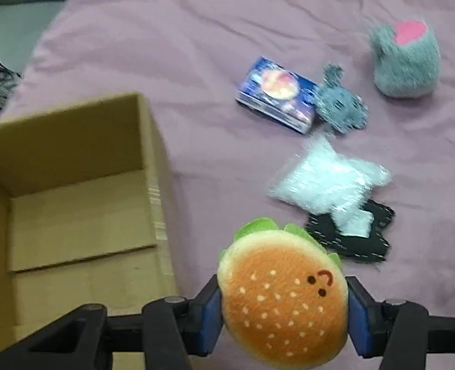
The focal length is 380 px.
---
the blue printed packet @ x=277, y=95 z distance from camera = 33.6 cm
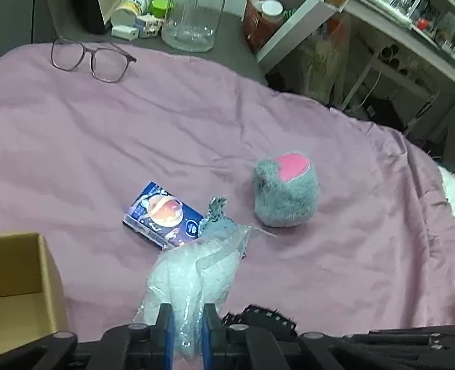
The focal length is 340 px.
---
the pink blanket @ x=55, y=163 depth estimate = 34.0 cm
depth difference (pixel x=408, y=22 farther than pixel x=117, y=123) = 13.7 cm
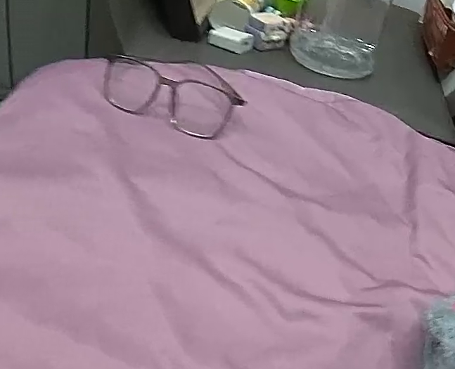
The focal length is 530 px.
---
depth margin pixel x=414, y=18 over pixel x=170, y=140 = 42.9 cm
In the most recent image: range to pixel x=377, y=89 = 66.6 cm
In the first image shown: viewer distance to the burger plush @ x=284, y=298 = 11.7 cm
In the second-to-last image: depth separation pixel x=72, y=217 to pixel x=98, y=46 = 19.2 cm
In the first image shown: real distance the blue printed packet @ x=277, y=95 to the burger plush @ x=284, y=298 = 25.1 cm
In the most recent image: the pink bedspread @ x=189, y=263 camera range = 36.9 cm
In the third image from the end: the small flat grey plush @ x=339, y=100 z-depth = 33.0 cm
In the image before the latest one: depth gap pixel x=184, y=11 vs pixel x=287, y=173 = 29.5 cm
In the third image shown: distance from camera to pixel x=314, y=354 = 33.2 cm
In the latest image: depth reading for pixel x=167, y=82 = 47.4 cm
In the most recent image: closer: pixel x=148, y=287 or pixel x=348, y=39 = pixel x=148, y=287
